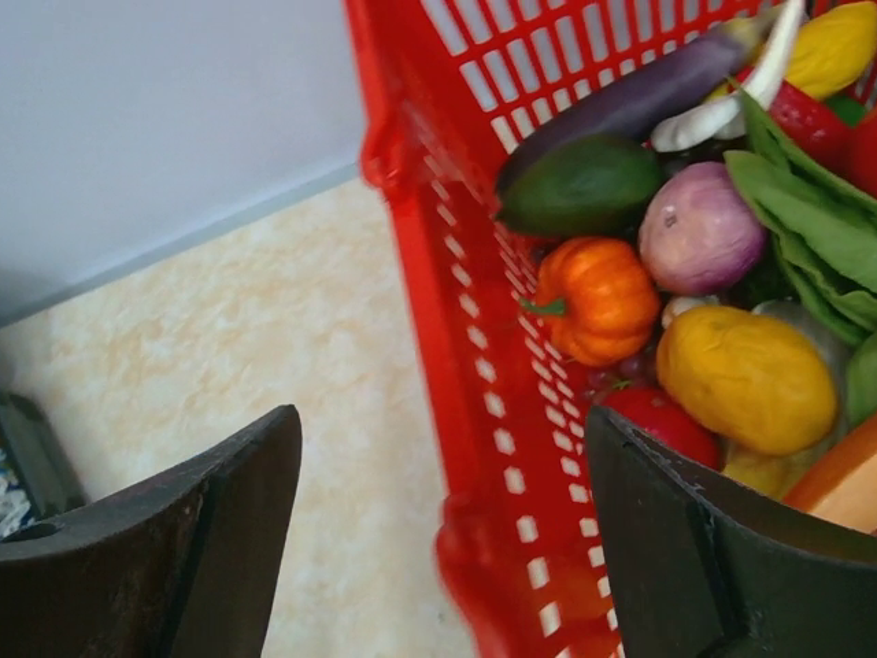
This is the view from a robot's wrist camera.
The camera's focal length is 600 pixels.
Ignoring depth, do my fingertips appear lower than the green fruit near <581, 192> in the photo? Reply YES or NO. YES.
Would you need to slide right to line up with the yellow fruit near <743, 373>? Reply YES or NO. YES
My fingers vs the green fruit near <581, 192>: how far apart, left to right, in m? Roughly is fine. It's 0.08 m to the right.
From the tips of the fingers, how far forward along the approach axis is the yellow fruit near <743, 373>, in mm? Looks like 84 mm.
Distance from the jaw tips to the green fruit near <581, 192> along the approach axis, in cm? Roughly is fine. 20 cm in the pointing direction.
